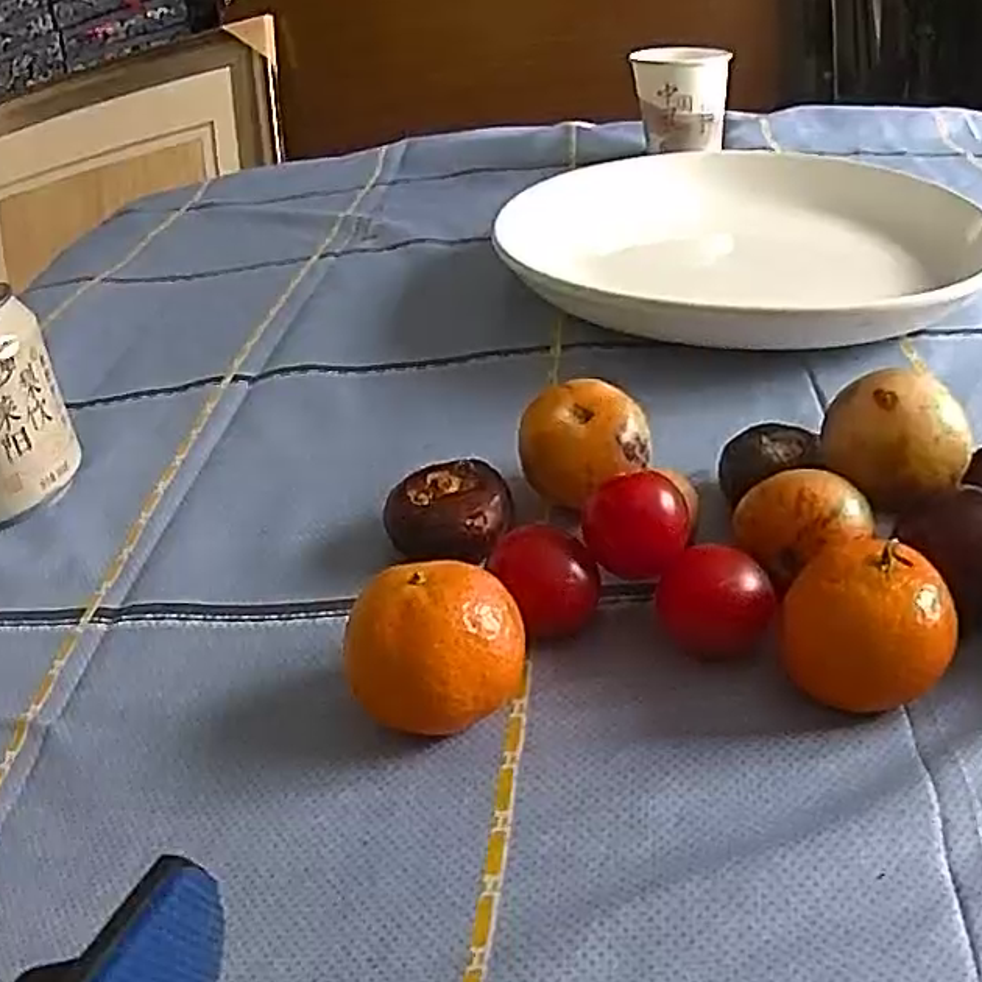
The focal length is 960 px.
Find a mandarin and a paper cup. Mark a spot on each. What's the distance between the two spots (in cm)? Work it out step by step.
Mandarin: at (435, 646), depth ≈ 22.9 cm
Paper cup: at (681, 100), depth ≈ 60.4 cm
Gap in the image plane ≈ 37.1 cm
Depth gap = 60.4 - 22.9 = 37.5 cm
Straight-line distance = sqrt(gap in the image plane^2 + depth gap^2) = sqrt(37.1^2 + 37.5^2) = 52.8 cm
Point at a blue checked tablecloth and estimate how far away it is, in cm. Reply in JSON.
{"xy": [705, 853], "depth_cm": 20.8}
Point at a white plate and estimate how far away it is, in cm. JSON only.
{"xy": [752, 253], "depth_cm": 48.4}
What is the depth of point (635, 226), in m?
0.52
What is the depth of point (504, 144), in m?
0.70
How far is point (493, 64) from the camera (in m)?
1.30
